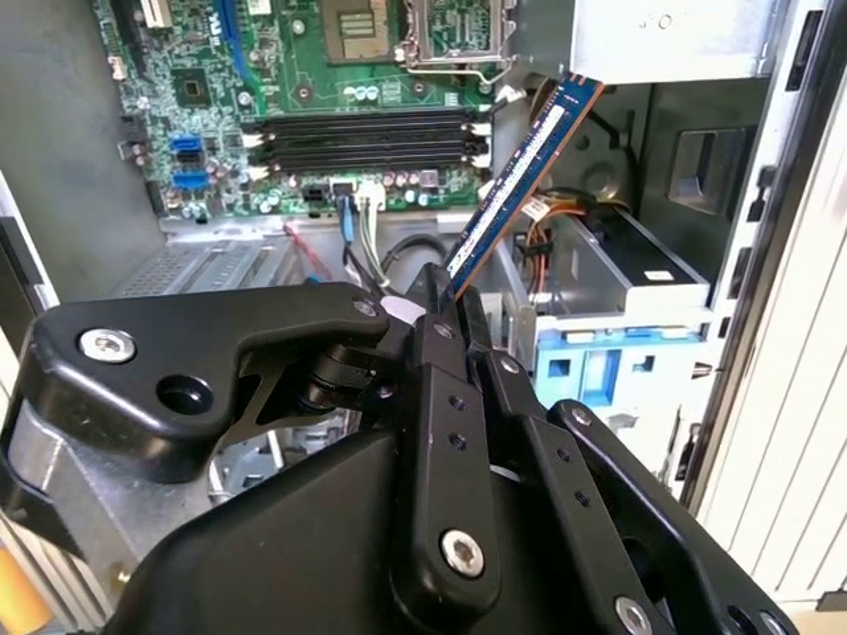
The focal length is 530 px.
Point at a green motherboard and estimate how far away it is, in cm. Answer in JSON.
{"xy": [204, 69], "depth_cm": 33.1}
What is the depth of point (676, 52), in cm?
20.6
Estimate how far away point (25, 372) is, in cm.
6.8
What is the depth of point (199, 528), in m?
0.059
